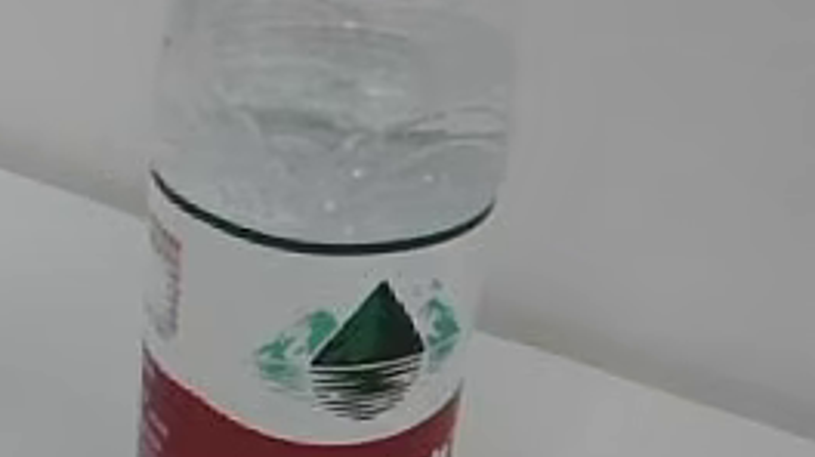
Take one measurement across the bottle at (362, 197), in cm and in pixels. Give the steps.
Real span ≈ 6.0 cm
Opposite edges: (148, 179), (492, 209)
Span in pixels = √((492 − 148)² + (209 − 179)²) = 345 px
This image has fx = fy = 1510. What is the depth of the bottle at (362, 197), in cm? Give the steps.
Depth = focal length × real span ÷ span in pixels = 1510 × 6.0 ÷ 345 = 26.3 cm
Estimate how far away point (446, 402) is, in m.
0.280
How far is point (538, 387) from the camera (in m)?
0.449
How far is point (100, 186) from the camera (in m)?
0.550
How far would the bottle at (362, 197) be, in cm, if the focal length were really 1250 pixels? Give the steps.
Depth = focal length × real span ÷ span in pixels = 1250 × 6.0 ÷ 345 = 21.7 cm
